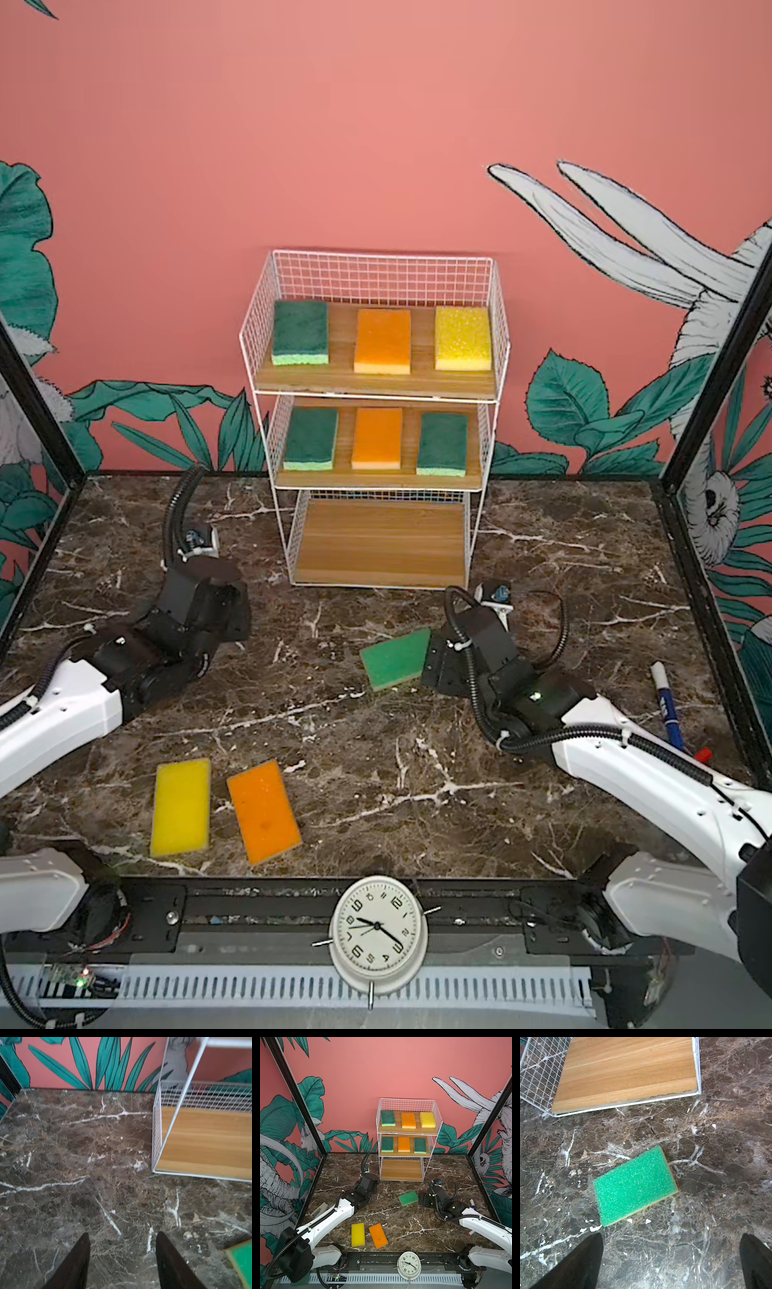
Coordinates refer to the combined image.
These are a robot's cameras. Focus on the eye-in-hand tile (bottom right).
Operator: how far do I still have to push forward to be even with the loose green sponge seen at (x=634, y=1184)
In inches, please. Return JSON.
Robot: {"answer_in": 4.8}
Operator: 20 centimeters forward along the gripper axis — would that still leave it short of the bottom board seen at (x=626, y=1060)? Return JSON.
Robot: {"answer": true}
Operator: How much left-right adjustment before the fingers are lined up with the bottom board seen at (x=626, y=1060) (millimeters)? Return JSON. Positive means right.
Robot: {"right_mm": -81}
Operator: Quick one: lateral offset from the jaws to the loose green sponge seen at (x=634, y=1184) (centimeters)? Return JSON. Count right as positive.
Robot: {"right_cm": -4.9}
